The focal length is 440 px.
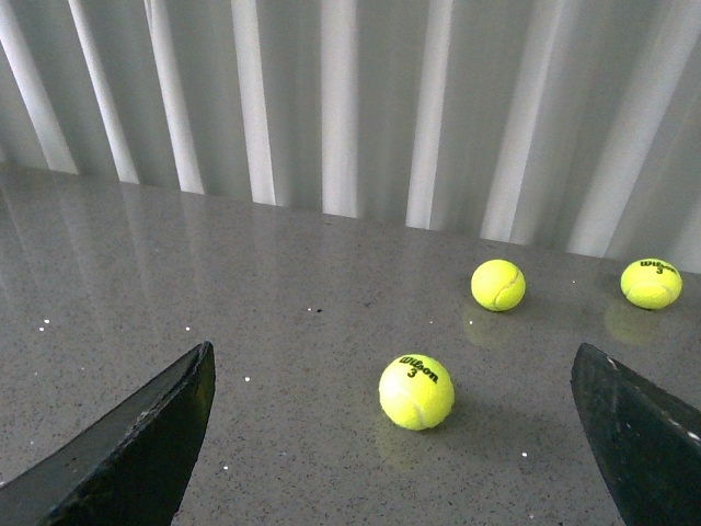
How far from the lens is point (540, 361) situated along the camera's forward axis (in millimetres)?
489

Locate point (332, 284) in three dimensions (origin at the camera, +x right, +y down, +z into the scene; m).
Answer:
(-0.024, 0.021, 0.603)

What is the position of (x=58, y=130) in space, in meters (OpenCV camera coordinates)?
(-0.590, -0.280, 0.877)

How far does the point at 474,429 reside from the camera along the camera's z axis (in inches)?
15.97

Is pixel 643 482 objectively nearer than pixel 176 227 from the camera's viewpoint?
Yes

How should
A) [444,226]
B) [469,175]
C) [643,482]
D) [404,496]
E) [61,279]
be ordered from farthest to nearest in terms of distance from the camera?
1. [444,226]
2. [469,175]
3. [61,279]
4. [404,496]
5. [643,482]

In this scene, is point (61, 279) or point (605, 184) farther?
point (605, 184)

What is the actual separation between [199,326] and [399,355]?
235 mm

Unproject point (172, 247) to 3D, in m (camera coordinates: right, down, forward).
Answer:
(-0.274, -0.034, 0.672)

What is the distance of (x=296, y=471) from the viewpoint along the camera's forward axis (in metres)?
0.361

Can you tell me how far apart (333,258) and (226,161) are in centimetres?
30.5

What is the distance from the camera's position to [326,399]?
42.8cm

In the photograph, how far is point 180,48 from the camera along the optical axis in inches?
27.53

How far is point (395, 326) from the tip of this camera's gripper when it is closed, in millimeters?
434

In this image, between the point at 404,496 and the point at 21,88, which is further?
the point at 21,88

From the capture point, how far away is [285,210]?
0.809 metres

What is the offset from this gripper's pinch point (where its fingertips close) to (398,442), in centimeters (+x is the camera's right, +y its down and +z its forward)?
(3.4, 13.3, 28.7)

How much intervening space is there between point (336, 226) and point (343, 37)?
29.1cm

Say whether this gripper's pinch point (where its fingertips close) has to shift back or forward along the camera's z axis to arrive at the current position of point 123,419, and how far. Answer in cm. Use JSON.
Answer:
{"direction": "back", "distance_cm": 2.9}

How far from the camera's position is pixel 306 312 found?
0.544 m

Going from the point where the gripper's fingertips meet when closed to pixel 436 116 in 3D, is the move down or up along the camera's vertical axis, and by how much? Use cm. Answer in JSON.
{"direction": "up", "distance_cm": 25.0}

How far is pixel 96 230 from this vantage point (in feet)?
2.319

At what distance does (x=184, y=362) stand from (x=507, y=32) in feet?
2.093

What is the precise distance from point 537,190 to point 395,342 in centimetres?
35.7

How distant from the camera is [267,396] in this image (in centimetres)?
42.8

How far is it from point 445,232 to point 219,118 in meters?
0.438

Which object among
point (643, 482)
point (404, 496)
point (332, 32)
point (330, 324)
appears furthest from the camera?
point (332, 32)
